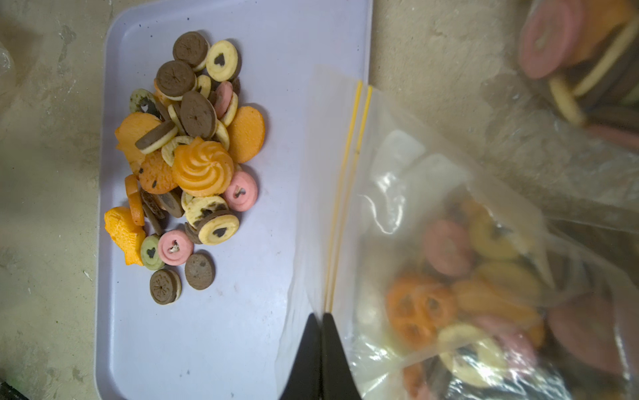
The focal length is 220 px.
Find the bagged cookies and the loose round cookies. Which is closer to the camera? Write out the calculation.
Bagged cookies: at (449, 294), depth ≈ 13.1 cm
Loose round cookies: at (194, 155), depth ≈ 15.7 cm
Comparison: 13.1 < 15.7
Answer: bagged cookies
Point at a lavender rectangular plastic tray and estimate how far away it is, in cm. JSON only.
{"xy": [224, 329], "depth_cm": 19.7}
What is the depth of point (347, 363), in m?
0.07
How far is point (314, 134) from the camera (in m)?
0.17
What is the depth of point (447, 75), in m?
0.14
